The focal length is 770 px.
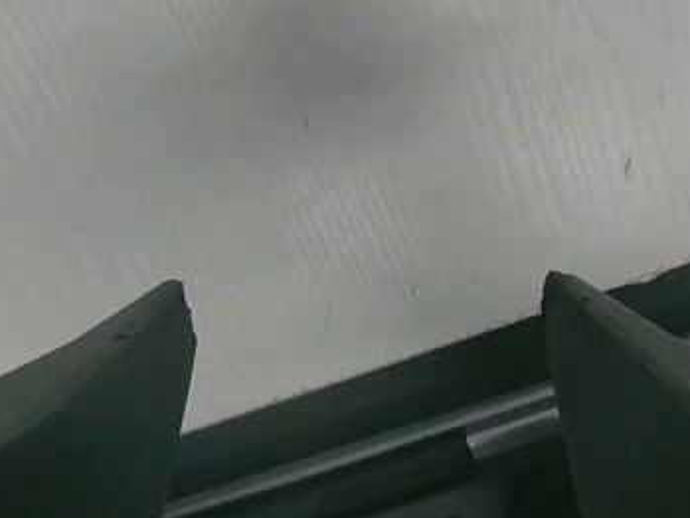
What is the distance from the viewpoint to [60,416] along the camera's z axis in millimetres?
89

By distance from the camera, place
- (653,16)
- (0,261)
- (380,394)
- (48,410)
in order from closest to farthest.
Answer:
(48,410) → (653,16) → (0,261) → (380,394)

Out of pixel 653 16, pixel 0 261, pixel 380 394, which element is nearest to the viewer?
pixel 653 16

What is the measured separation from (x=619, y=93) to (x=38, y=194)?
18.3cm

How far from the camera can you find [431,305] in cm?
25.8

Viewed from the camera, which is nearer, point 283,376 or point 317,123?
point 317,123

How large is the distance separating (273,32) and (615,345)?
15.2 cm

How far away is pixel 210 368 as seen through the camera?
26.8cm

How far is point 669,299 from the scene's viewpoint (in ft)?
0.857

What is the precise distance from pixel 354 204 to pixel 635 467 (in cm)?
15.4

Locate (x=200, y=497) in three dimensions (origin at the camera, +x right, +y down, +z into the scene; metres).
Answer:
(-0.053, 0.087, 0.291)

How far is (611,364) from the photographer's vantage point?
0.354 ft

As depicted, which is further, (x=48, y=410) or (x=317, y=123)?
(x=317, y=123)

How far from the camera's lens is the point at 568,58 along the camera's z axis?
0.225 metres

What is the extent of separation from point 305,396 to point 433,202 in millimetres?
83

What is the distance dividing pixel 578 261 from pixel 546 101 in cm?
5.6

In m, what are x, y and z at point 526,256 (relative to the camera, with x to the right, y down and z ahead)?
(0.060, -0.001, 0.251)

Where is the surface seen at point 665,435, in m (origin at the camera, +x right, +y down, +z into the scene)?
(0.037, 0.020, 0.089)

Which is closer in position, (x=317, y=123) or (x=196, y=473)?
(x=317, y=123)

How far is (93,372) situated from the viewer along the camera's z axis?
3.95 inches

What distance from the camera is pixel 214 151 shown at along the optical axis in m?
0.237

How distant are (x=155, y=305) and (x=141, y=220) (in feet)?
0.402

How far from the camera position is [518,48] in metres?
0.224
